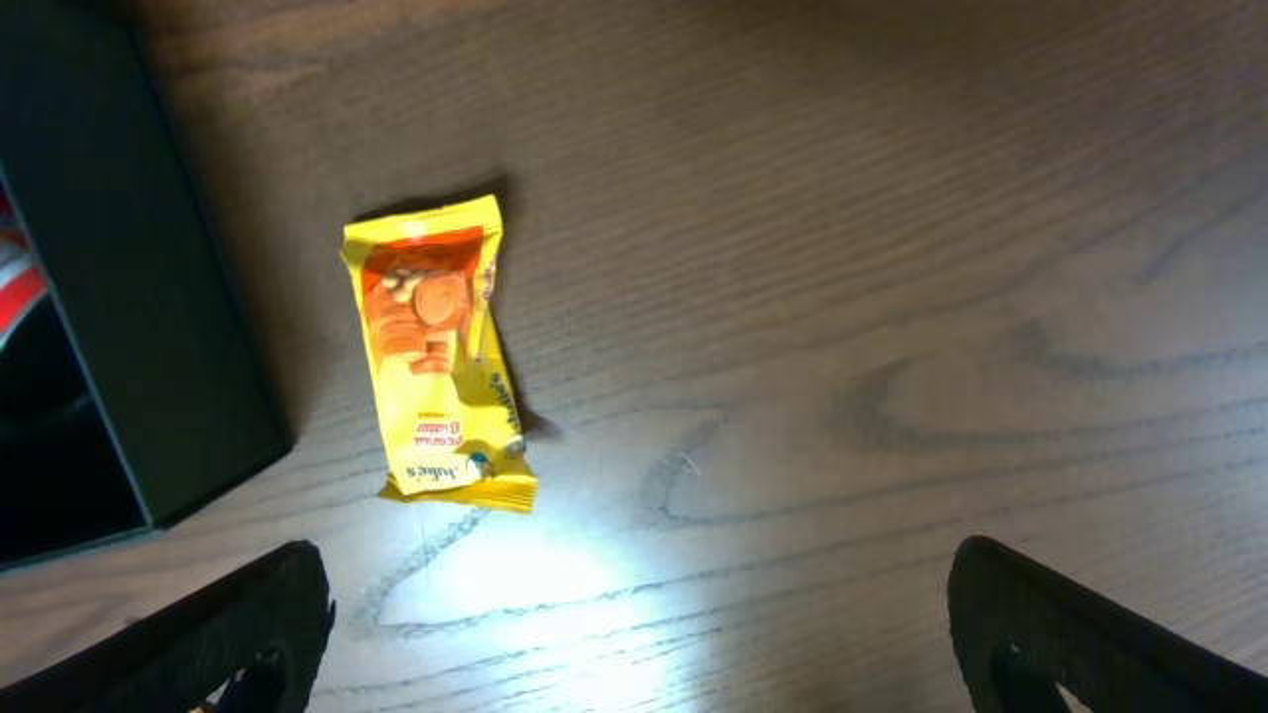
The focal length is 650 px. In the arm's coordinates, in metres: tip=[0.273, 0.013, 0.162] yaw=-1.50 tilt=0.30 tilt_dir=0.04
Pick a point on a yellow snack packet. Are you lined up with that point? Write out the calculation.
Yellow snack packet: at (421, 256)
Spot straight below the gripper: (626, 383)
Offset right in the image: about -0.077 m
Offset up in the image: about 0.052 m
Image right, in the arm's axes = (cos(yaw), sin(yaw)) = (cos(-1.50), sin(-1.50)) = (0.071, -0.997)
Image up, in the arm's axes = (-sin(yaw), cos(yaw)) = (0.997, 0.071)
Move = offset right * image right + offset up * image up = -0.077 * (0.071, -0.997) + 0.052 * (0.997, 0.071) = (0.046, 0.080) m
New position = tip + move = (0.273, 0.013) + (0.046, 0.080) = (0.319, 0.093) m
Length of the move = sqrt(0.046^2 + 0.080^2) = 0.092 m
Lined up (within 0.02 m)? 0.092 >= 0.02, so no
